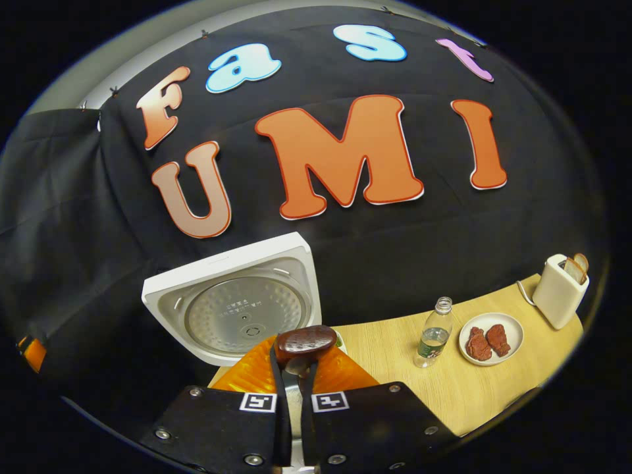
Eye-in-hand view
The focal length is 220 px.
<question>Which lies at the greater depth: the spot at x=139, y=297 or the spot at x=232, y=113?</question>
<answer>spot at x=139, y=297</answer>
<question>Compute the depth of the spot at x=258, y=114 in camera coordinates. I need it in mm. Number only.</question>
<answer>412</answer>
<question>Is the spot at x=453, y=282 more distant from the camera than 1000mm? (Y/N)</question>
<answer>N.</answer>
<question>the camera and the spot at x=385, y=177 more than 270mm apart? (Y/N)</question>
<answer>Y.</answer>
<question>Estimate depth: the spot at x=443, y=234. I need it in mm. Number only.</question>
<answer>500</answer>
